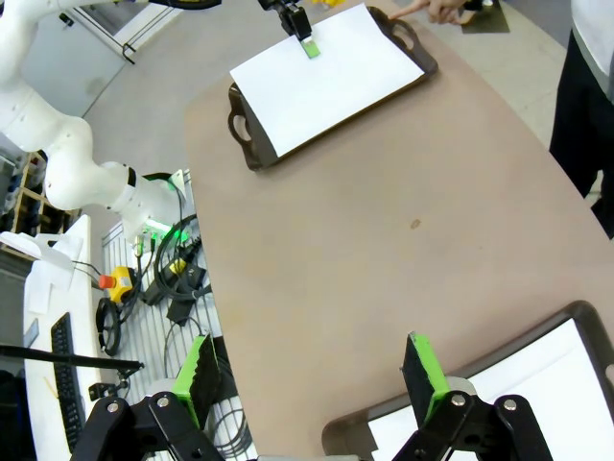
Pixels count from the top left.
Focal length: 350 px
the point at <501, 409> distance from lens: 7.9 cm
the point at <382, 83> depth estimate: 57.8 cm
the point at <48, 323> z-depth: 96.8 cm
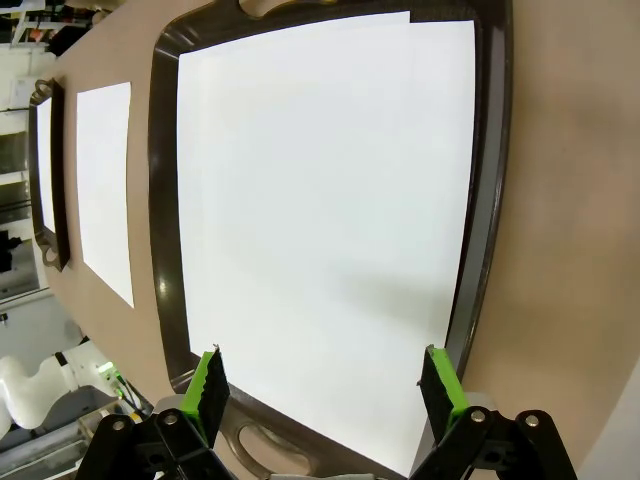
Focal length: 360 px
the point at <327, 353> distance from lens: 24.6 cm
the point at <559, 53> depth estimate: 12.9 cm
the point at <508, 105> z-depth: 14.2 cm
